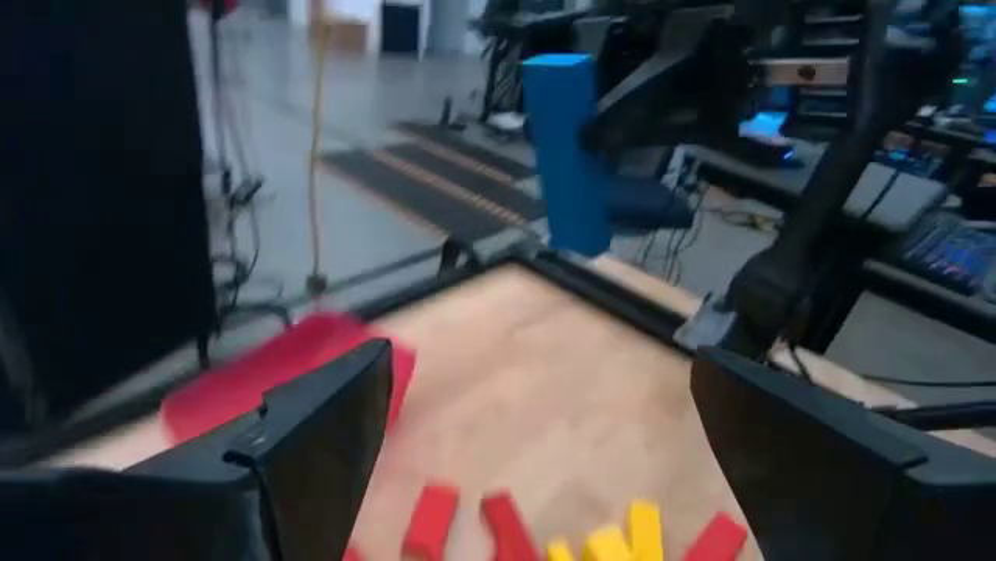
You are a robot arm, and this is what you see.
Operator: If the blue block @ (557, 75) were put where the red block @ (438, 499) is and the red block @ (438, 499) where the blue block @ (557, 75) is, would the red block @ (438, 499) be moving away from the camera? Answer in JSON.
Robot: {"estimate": "no"}
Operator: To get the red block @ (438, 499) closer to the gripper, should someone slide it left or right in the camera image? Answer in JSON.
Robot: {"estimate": "right"}
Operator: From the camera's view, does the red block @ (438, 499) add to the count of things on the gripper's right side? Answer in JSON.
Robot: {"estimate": "no"}
